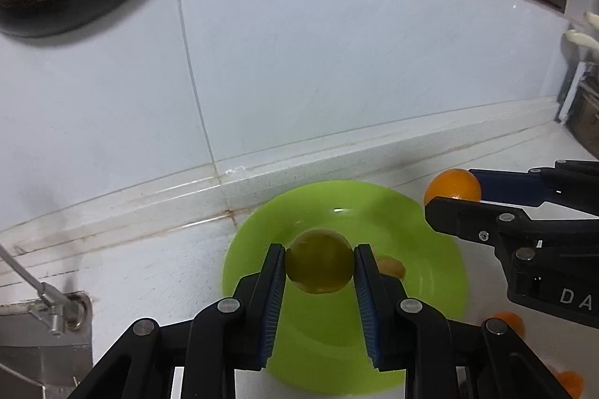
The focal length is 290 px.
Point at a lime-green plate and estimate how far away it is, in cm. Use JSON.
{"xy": [322, 357], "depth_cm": 18.9}
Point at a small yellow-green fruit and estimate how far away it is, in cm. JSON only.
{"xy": [318, 260], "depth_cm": 10.7}
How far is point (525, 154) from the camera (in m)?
0.403
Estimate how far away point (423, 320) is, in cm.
6.9
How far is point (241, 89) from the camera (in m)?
0.239
